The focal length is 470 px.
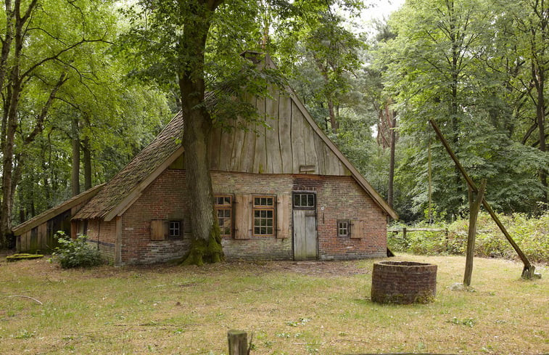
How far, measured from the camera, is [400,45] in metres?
25.3

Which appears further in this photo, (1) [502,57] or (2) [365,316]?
(1) [502,57]

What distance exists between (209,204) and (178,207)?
1432 millimetres

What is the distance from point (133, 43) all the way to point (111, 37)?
8089 millimetres

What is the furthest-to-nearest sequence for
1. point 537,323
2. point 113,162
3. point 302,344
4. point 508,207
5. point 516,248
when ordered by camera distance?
point 113,162 → point 508,207 → point 516,248 → point 537,323 → point 302,344

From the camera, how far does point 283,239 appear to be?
53.3ft

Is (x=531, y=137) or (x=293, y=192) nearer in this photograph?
(x=293, y=192)

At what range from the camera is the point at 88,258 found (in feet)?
47.9

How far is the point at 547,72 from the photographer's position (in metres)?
24.1

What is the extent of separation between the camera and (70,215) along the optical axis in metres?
19.0

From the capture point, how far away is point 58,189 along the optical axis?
33.7m

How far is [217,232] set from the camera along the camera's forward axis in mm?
14352

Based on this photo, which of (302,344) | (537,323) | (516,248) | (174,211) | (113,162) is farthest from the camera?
(113,162)

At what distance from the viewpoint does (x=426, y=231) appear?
20500mm

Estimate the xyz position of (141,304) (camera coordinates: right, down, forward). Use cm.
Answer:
(-254, 242, 893)

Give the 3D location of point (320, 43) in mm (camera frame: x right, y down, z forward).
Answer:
(1481, -4350, 15188)

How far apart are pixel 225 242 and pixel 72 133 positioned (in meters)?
12.8

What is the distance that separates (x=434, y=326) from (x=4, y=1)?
21884 millimetres

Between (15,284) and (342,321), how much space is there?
337 inches

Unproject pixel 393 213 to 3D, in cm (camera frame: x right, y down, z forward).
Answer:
(446, 136, 1755)

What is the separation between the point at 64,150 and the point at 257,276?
2370cm

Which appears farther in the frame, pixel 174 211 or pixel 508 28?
pixel 508 28

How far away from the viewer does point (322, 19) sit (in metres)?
14.9
